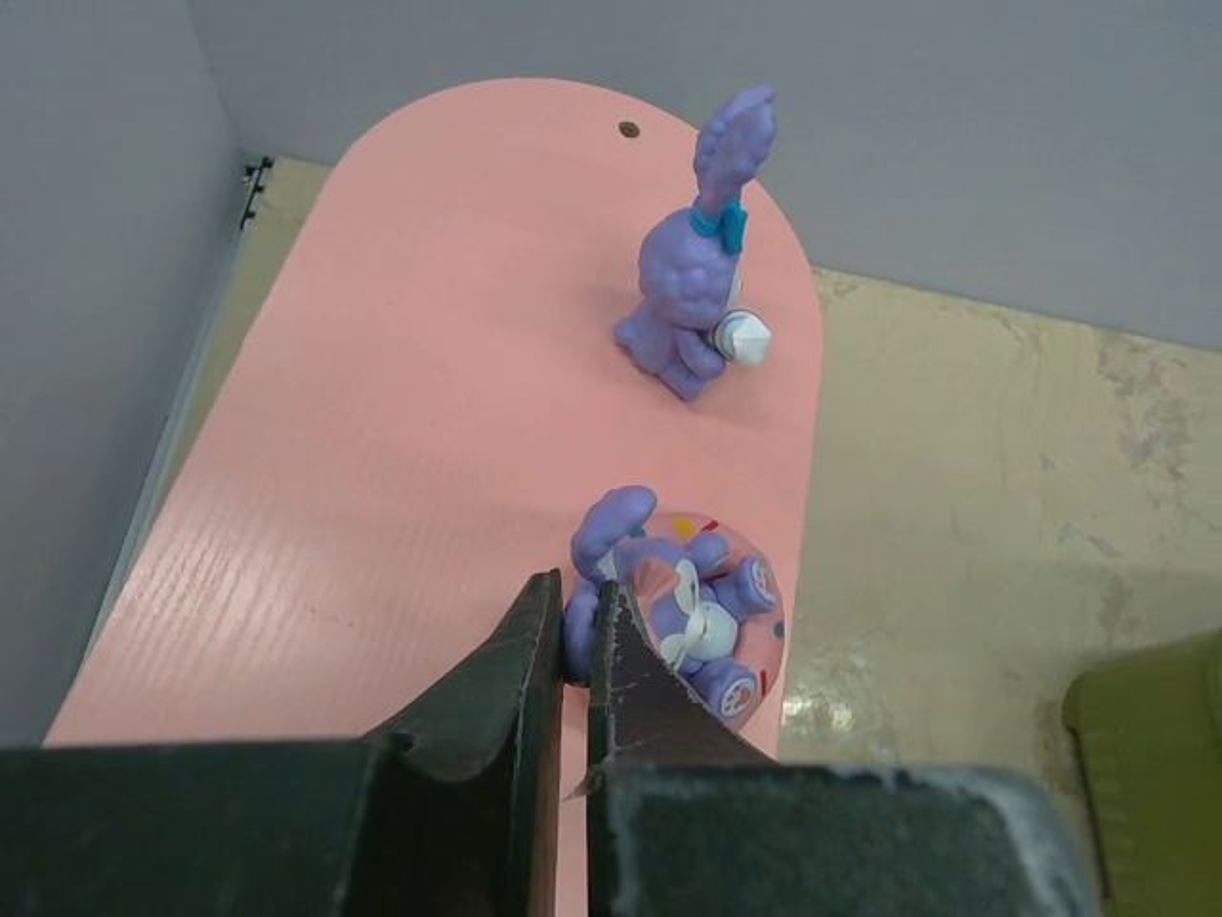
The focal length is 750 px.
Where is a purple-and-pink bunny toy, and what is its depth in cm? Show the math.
Pixel: (684, 329)
Edges: (674, 390), (770, 88)
Span in the image = sqrt((770 - 674)^2 + (390 - 88)^2) = 317 px
True span: about 9.0 cm
Depth = focal length * true span / span in the image = 750 * 9.0 / 317 = 21.3 cm
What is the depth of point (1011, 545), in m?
0.68
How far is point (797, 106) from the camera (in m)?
0.59
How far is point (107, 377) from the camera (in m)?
0.52
